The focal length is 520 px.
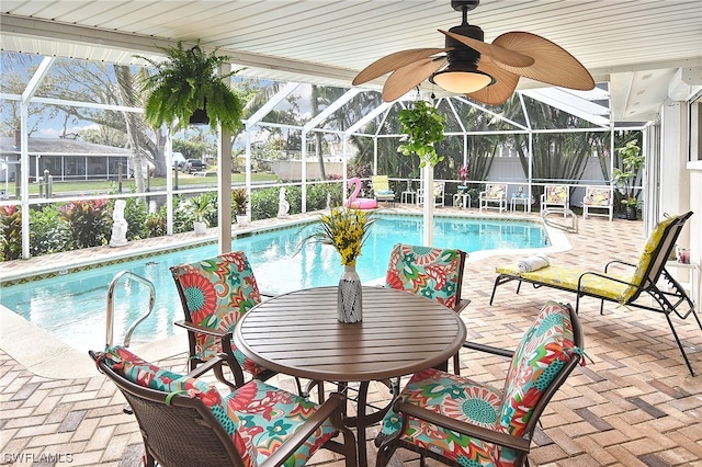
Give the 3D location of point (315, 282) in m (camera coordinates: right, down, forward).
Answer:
(-0.49, 0.67, 7.22)

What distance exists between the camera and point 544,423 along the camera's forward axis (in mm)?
2838

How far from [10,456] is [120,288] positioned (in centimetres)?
428

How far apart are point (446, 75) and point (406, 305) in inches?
47.9

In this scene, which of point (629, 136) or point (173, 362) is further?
point (629, 136)

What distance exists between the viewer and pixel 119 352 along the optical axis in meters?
1.56

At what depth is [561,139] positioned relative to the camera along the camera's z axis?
13945mm

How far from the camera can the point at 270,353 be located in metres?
2.14

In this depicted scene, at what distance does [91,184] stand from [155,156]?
1.50 m

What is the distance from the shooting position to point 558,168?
46.2ft

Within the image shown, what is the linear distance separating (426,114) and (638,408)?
326 cm

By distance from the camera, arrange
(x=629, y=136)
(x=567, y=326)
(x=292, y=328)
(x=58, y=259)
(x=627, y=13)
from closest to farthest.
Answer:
(x=567, y=326) < (x=292, y=328) < (x=627, y=13) < (x=58, y=259) < (x=629, y=136)

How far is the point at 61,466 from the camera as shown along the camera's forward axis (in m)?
2.41

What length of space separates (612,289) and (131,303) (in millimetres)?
4971

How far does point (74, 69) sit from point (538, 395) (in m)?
10.2

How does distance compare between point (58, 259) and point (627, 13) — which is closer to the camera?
point (627, 13)

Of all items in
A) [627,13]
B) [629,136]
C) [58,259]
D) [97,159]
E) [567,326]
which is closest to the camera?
[567,326]

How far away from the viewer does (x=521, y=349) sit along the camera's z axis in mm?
2117

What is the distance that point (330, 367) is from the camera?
6.56ft

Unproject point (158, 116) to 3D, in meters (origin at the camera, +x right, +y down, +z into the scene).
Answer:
(-1.39, -0.84, 3.76)

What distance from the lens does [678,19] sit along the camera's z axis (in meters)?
3.49

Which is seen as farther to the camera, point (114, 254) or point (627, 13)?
point (114, 254)

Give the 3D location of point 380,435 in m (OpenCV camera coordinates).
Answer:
(0.12, 0.82, 2.12)
